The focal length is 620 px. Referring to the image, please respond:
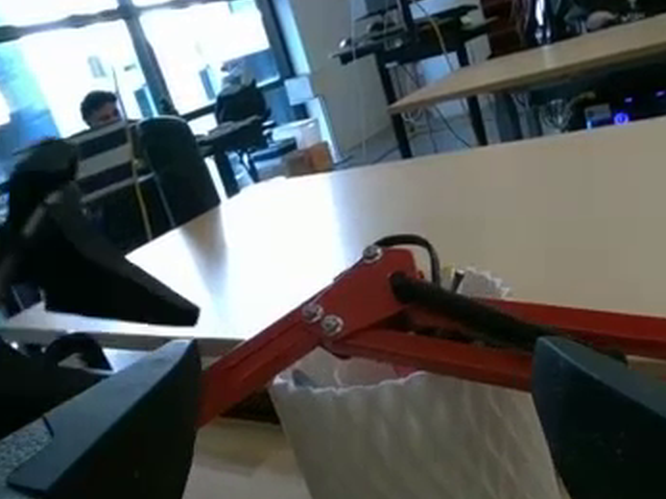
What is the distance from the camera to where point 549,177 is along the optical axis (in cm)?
84.0

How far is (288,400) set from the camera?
0.25 meters

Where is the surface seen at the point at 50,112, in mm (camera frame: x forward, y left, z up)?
(3570, 1661, 807)

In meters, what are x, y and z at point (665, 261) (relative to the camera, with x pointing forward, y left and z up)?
(0.517, -0.273, -0.010)

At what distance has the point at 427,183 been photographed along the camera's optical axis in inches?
40.11

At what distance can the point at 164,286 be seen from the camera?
263 millimetres

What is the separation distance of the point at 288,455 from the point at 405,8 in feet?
10.44

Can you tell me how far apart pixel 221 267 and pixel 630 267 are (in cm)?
59.7

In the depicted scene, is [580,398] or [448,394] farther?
[448,394]

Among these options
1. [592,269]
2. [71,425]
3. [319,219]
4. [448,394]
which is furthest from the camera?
[319,219]

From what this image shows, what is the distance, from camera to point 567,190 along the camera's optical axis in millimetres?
767

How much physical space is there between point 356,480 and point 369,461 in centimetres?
1.2

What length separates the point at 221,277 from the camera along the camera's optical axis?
0.89 metres

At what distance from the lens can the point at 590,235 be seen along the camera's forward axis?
24.51 inches

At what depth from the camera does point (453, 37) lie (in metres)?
3.30

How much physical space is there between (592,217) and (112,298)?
543mm

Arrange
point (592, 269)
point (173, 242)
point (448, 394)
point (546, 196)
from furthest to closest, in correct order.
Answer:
1. point (173, 242)
2. point (546, 196)
3. point (592, 269)
4. point (448, 394)

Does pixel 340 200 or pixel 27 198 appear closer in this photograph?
pixel 27 198

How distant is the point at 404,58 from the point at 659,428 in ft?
11.43

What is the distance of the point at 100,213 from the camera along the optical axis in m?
2.44

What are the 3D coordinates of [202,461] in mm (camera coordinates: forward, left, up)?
(445, 95, -155)

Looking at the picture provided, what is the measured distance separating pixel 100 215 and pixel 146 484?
253.3 cm
